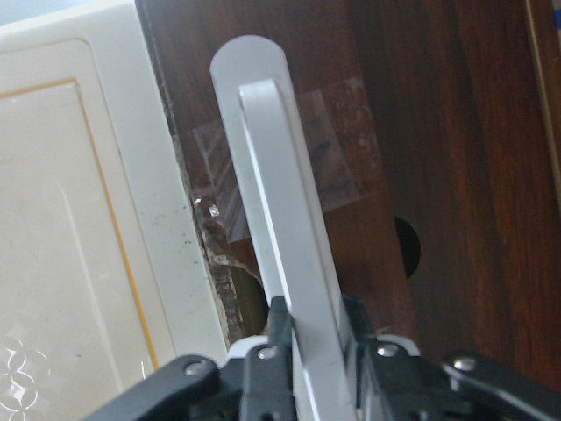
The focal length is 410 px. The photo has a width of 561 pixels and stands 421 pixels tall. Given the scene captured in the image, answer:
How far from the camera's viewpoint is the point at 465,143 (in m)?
0.213

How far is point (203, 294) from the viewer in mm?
218

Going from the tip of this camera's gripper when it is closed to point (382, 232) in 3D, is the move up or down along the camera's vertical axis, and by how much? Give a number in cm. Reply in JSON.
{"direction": "up", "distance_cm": 2.8}

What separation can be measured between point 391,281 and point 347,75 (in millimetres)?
90

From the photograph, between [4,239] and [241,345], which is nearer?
[241,345]

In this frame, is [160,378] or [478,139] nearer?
[160,378]

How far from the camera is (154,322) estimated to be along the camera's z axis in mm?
219

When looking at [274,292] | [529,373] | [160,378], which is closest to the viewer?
[160,378]

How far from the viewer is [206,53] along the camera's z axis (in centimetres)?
16.6

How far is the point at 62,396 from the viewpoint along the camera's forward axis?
0.223 meters

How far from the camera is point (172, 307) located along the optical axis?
0.219 metres

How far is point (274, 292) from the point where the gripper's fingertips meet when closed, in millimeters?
18

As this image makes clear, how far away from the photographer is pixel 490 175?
0.215 meters

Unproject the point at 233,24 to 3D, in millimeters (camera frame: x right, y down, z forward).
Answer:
(-22, -74, 164)

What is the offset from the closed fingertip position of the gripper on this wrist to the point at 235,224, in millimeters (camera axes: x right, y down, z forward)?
(-33, -32, 13)

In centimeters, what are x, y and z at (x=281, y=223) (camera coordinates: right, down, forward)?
(-0.2, 0.5, 13.2)

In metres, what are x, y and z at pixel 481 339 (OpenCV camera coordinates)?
(0.106, 0.072, 0.224)

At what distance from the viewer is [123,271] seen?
0.216 metres

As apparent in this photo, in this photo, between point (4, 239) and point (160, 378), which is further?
point (4, 239)

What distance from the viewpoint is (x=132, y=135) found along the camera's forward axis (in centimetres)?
20.8

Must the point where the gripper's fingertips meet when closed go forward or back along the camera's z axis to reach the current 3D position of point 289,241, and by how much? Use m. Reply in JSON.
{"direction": "back", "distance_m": 0.027}

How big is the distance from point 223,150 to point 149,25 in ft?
0.221

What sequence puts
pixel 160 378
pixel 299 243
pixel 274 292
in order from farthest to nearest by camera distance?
pixel 274 292 > pixel 299 243 > pixel 160 378

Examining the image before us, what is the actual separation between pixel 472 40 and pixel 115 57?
7.10 inches

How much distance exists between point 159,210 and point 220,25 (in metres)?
0.097

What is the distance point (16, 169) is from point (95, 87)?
0.059 meters

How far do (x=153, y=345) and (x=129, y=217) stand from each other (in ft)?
0.229
